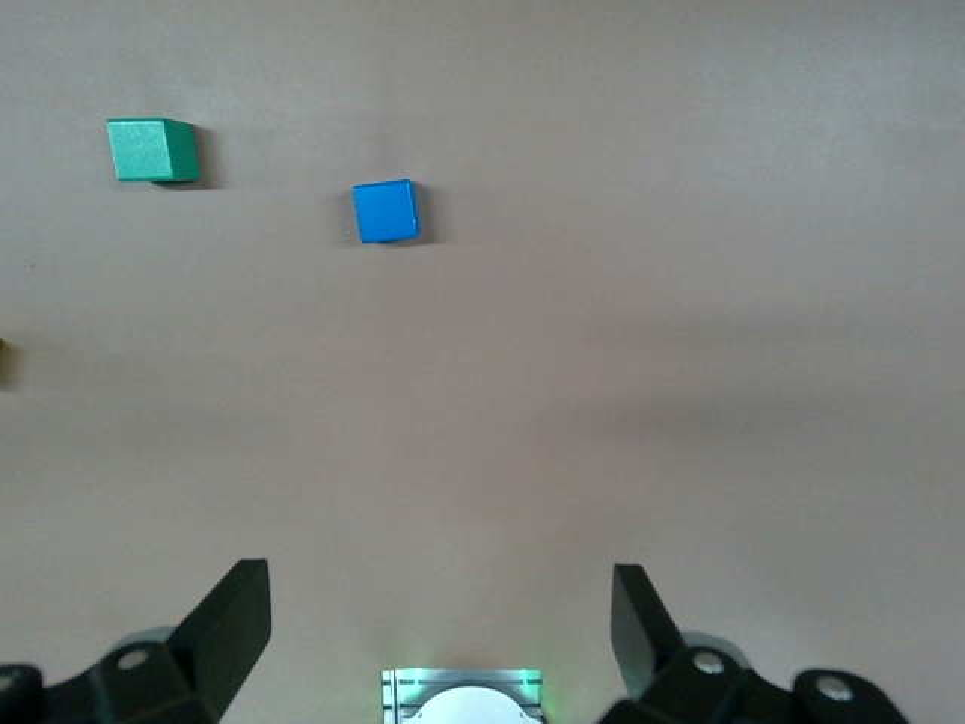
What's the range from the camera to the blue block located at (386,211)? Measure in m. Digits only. 0.503
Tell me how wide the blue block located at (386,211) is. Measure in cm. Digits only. 5.3
